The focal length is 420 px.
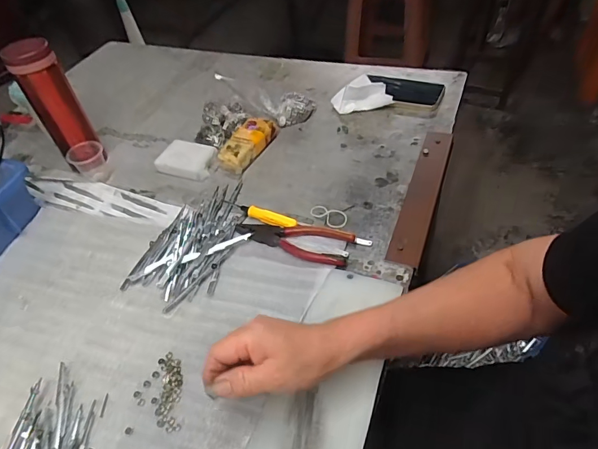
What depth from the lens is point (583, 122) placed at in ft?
4.640

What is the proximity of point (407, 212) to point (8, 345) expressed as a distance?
0.484m

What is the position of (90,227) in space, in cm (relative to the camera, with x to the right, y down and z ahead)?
(-28.5, 0.5, 57.4)

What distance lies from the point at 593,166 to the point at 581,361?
4.482 feet

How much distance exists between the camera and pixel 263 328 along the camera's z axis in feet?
1.067

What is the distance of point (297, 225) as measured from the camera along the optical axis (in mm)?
518

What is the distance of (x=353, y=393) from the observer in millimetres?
365

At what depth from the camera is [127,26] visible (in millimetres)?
1841

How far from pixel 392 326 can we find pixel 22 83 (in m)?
0.561

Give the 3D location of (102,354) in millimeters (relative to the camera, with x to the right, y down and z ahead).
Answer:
(-207, 137, 438)

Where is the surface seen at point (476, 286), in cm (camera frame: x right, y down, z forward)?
(15.2, 5.3, 35.5)

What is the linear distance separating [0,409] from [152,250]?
0.219 meters

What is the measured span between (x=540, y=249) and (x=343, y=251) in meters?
0.208

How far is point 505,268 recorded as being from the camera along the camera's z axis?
13.96 inches

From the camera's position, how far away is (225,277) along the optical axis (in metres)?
0.485

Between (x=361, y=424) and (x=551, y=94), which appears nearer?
(x=361, y=424)

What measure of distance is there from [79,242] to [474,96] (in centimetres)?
157.3

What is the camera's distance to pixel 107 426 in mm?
385

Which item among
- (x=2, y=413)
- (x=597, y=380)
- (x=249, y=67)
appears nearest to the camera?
(x=597, y=380)

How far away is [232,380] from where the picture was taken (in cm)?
32.2

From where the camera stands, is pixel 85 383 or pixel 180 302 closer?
pixel 85 383

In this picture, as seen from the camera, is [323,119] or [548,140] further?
[548,140]

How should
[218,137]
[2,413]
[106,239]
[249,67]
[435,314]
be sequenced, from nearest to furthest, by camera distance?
[435,314], [2,413], [106,239], [218,137], [249,67]
